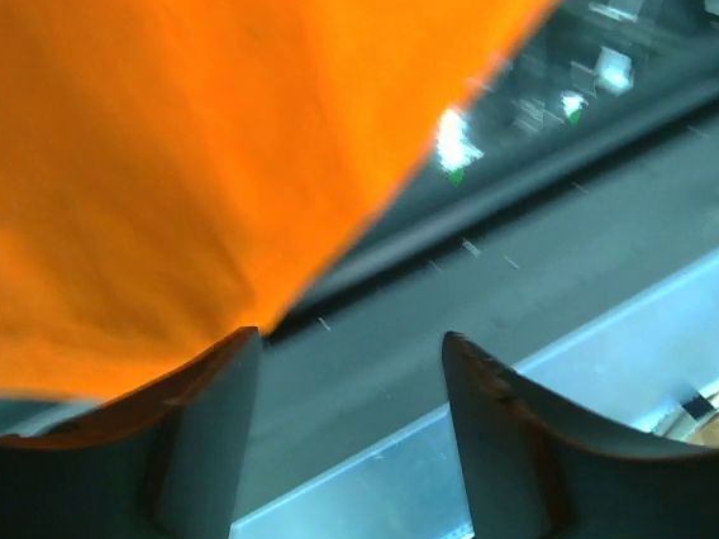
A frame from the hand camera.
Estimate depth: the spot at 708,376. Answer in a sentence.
The spot at 708,376 sits about 57.6 cm away.
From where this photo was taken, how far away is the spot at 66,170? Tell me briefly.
Close to 10.4 cm.
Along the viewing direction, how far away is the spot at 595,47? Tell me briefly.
14.9 cm, roughly.
